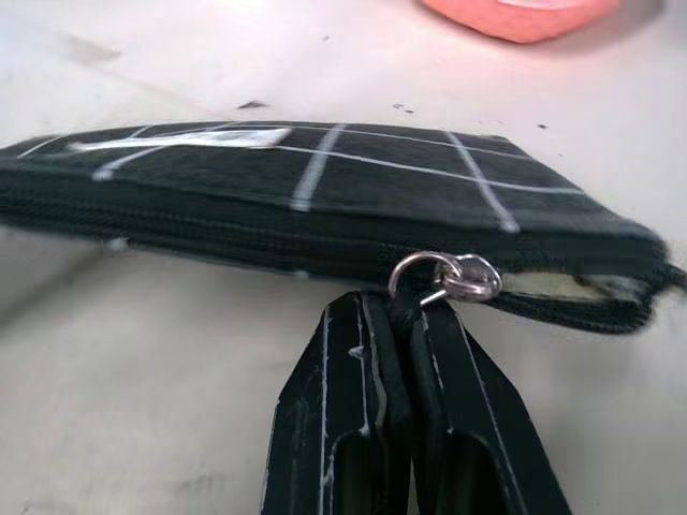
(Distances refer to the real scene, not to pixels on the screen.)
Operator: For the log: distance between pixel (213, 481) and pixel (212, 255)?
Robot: I'd say 6 centimetres.
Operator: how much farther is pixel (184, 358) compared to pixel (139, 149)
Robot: 3 centimetres behind.
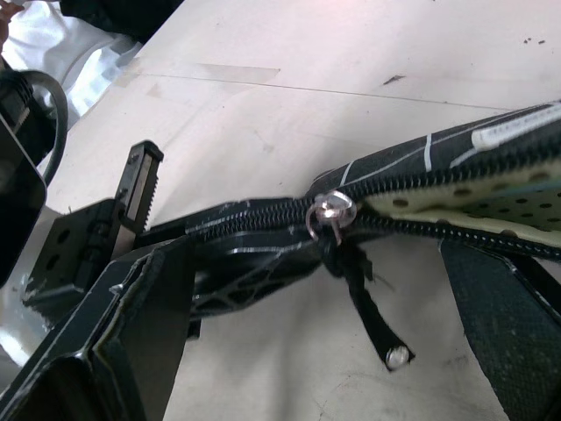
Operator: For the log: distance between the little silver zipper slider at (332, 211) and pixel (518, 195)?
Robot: I'd say 4 centimetres.
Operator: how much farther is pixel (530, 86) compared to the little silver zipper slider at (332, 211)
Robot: 10 centimetres behind.
